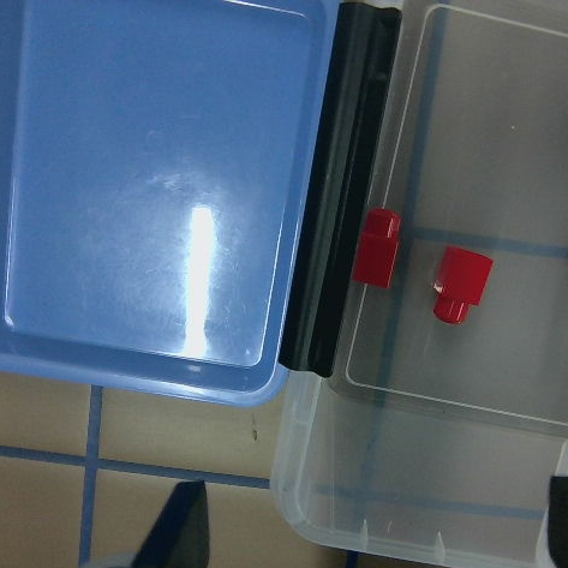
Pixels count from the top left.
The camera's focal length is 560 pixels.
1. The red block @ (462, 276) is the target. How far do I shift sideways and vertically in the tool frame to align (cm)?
Move 8.7 cm right and 4.0 cm up.
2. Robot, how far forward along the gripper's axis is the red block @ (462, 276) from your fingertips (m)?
Close to 0.266 m.
